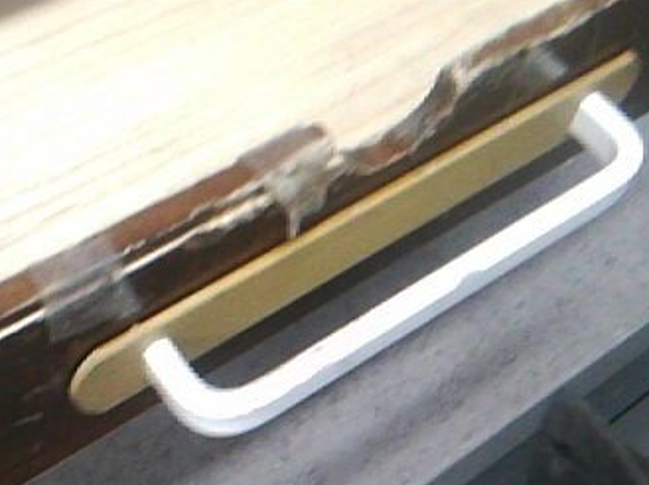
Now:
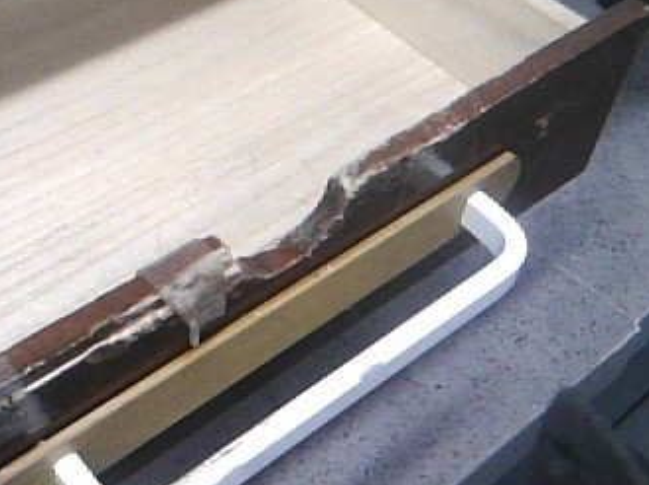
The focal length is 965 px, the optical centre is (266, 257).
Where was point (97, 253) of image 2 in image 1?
[188, 144]
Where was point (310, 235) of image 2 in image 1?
[415, 130]
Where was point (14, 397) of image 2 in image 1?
[113, 276]
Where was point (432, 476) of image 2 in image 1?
[509, 394]
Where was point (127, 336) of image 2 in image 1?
[226, 223]
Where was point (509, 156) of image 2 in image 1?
[629, 57]
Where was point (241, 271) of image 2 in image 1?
[343, 163]
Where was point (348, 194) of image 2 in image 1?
[460, 87]
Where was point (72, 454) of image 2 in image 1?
[164, 340]
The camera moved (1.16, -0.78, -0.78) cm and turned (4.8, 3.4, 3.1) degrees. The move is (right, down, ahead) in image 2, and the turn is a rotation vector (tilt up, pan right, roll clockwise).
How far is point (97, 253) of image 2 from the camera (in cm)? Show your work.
Same point in image 1: (188, 144)
Lens distortion: small
With the camera's turn undone = (188, 144) rotated by (-4.8, -3.4, -3.1) degrees = (127, 231)
Disparity in x = 127 − 97 = 30 px
Pixels from centre = 127 − 266 = -139 px
Depth = (focal length × move right − pixels from centre × move ahead) / disparity = (965 × 1.16 − (-139) × (-0.78)) / 30 = (1119.4 − 108.42) / 30 = 1010.98 / 30 = 33.7 cm
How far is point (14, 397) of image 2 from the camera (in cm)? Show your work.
Same point in image 1: (113, 276)
Lens distortion: small
With the camera's turn undone = (113, 276) rotated by (-4.8, -3.4, -3.1) degrees = (56, 368)
Disparity in x = 56 − 14 = 42 px
Pixels from centre = 56 − 266 = -210 px
Depth = (focal length × move right − pixels from centre × move ahead) / disparity = (965 × 1.16 − (-210) × (-0.78)) / 42 = (1119.4 − 163.8) / 42 = 955.6 / 42 = 22.8 cm
